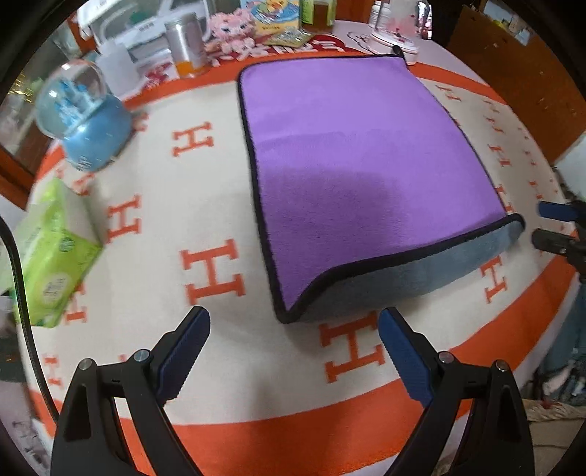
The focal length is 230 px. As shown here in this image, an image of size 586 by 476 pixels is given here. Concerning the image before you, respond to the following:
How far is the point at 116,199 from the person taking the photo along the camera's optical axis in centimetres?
18.2

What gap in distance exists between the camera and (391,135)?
0.205 metres

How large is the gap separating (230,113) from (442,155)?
0.817 feet

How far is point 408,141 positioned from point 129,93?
45.7 centimetres

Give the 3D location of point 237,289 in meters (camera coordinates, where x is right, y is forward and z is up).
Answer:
(-0.040, 0.159, -0.030)

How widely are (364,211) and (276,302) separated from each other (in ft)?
0.329

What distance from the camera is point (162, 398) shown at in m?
0.055

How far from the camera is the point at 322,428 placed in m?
0.127

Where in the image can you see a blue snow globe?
[87, 121]

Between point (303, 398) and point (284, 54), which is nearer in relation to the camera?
point (303, 398)

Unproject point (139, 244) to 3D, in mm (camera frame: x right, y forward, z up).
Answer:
(-135, 168, 4)

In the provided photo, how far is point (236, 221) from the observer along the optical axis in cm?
17.5

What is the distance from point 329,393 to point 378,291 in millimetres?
82

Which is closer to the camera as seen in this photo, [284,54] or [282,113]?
[282,113]

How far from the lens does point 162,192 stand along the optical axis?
183mm

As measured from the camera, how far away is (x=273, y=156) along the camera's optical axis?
0.626 ft

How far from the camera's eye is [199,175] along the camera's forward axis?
7.42 inches

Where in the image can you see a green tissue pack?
[48,252]
